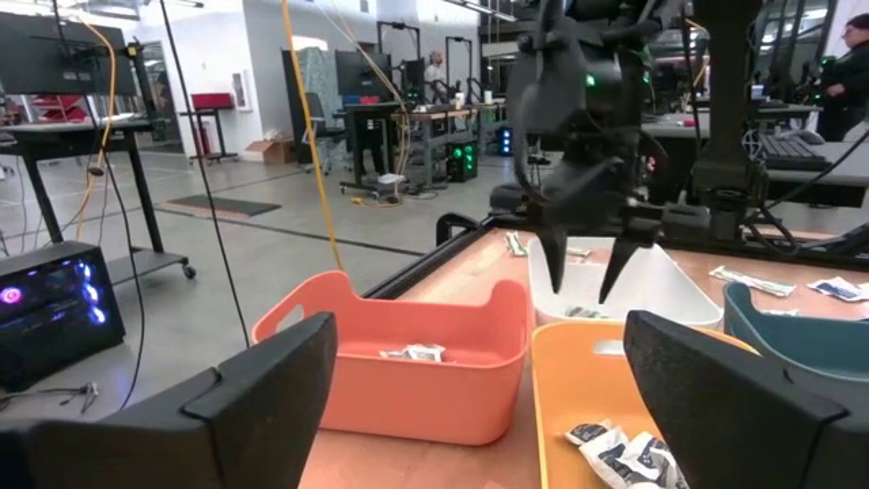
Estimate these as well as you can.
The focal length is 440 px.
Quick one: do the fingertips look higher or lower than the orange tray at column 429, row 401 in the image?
Higher.
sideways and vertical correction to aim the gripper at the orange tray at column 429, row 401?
Left by 1.6 centimeters, then down by 13.5 centimeters.
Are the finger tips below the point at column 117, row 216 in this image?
Yes.
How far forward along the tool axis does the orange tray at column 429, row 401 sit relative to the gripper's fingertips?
About 13.7 centimeters.
